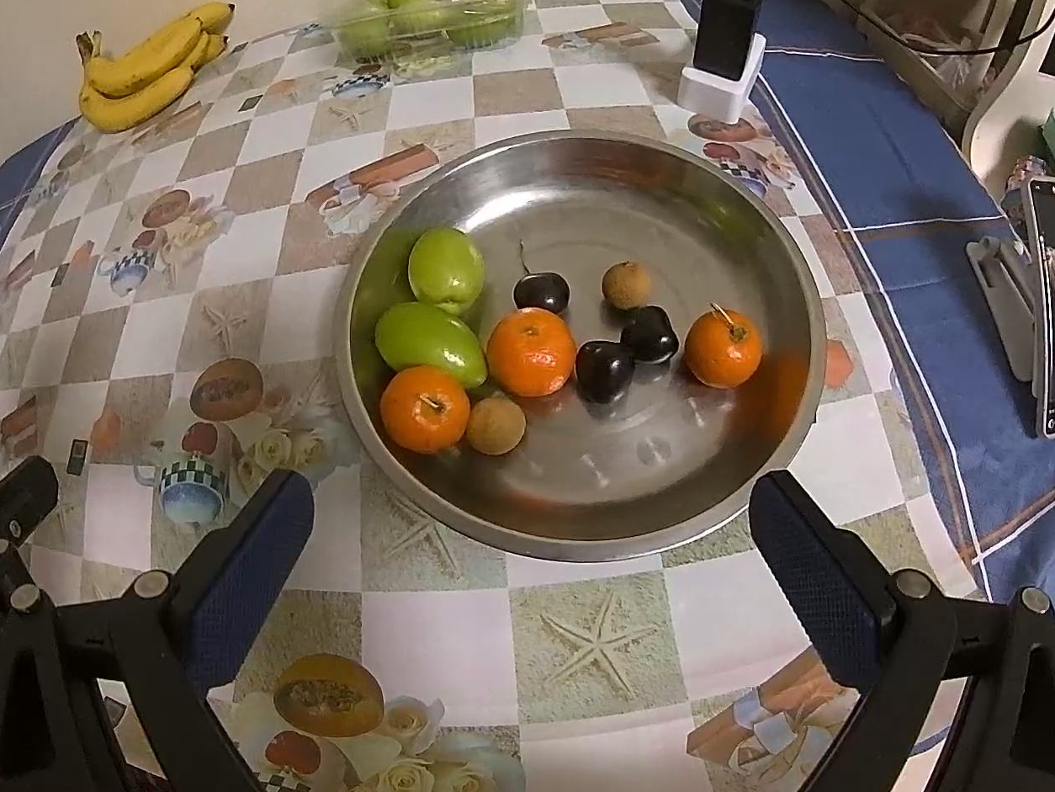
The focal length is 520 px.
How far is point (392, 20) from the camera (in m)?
0.370
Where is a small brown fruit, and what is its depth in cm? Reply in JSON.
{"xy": [495, 429], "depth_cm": 22.0}
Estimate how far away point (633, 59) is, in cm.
39.2
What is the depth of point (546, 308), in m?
0.253
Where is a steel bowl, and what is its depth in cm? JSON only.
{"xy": [654, 470], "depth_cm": 22.5}
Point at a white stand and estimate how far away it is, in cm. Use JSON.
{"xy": [719, 98], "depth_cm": 33.3}
